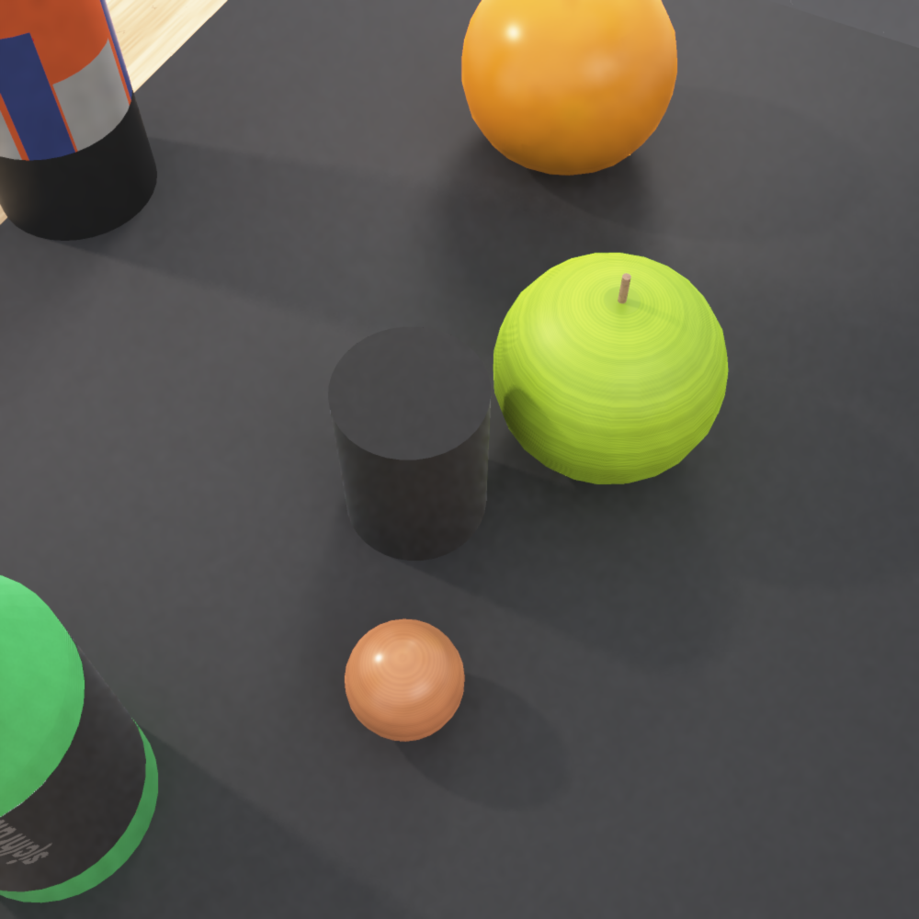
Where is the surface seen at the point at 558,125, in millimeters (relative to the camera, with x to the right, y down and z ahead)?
(34, -116, 389)

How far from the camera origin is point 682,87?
463mm

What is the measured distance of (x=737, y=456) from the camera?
36.9 cm

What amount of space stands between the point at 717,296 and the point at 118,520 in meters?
0.22

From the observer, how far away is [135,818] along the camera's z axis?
295 millimetres

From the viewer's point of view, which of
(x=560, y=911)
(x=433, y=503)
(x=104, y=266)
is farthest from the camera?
(x=104, y=266)

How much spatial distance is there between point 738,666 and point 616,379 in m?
0.09

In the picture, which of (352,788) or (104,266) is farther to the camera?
(104,266)

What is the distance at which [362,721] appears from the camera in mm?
305

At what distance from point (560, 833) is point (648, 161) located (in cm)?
26.1

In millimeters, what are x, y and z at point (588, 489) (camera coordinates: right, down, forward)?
(42, 10, 362)

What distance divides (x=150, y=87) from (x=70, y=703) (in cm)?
30.5

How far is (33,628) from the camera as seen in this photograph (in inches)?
9.37

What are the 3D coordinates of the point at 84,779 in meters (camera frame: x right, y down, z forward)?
(-0.086, 0.073, 0.257)

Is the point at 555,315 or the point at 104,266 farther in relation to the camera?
the point at 104,266

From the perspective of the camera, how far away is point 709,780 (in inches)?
12.33

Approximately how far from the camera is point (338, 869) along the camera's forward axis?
30.0 centimetres

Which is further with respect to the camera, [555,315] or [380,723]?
[555,315]

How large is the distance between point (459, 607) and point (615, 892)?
0.301 feet

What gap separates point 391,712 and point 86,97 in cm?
22.9

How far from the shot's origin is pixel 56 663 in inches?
9.38

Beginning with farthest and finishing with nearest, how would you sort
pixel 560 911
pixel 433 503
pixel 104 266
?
pixel 104 266 → pixel 433 503 → pixel 560 911

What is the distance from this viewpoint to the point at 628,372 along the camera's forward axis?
1.024 ft
